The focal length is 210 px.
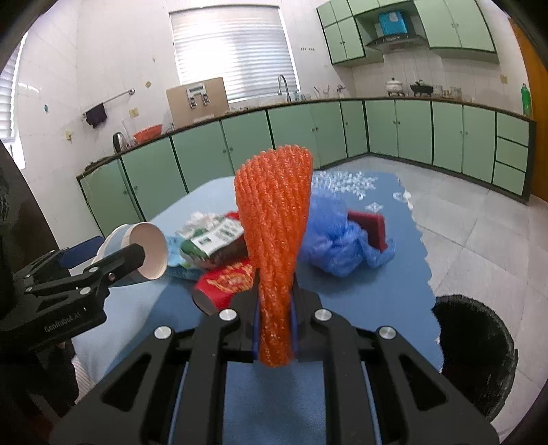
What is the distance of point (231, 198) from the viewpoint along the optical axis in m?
0.51

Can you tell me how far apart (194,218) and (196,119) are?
5.700 feet

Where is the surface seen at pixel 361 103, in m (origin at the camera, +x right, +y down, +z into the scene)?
(1.058, -1.481, 2.110)

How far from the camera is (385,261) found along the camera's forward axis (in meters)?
0.21

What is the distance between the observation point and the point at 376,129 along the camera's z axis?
214.8 centimetres

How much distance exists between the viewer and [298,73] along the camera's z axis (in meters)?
2.15

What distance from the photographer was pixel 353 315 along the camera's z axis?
175 mm

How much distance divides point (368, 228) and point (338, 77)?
3.14 metres

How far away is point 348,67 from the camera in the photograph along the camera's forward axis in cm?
237.1

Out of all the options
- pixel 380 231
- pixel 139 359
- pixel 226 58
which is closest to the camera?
pixel 139 359

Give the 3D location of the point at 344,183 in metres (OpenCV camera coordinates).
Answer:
(0.153, -0.092, 0.444)

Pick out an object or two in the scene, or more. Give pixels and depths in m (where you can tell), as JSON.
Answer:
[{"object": "green-and-white packet", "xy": [212, 239], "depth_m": 0.240}, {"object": "crumpled blue plastic bag", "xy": [336, 239], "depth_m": 0.198}, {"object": "red sponge", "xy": [370, 225], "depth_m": 0.202}, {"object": "orange foam net", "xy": [274, 223]}, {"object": "red paper cup", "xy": [229, 280], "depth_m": 0.199}, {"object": "black trash bin", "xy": [480, 342]}]

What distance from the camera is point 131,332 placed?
7.66 inches

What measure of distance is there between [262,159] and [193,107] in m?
1.91

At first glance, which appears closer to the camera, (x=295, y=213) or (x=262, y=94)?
(x=295, y=213)

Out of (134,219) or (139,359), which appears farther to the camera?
(134,219)

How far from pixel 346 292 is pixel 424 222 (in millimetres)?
1184

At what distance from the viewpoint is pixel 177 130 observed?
143.0 centimetres
